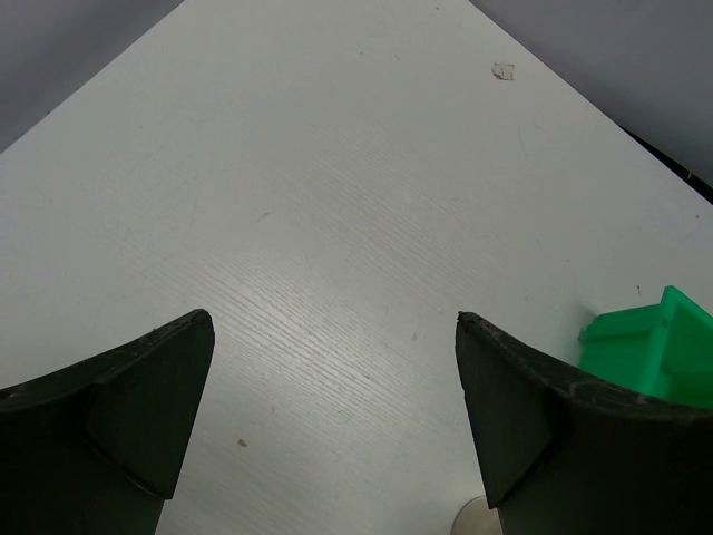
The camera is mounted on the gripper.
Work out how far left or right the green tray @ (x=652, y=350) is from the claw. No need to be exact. For the green tray @ (x=652, y=350): 23 centimeters right.
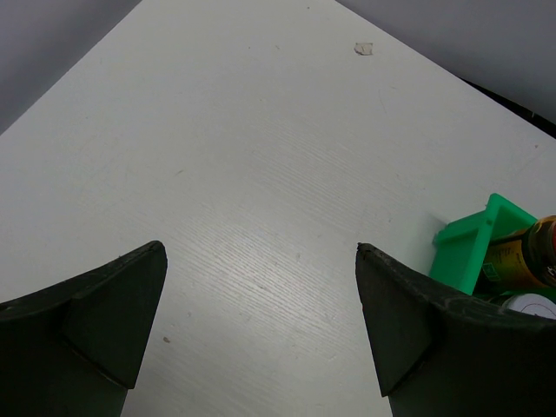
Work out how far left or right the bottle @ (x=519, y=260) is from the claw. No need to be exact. For the bottle @ (x=519, y=260): 23 centimeters right.
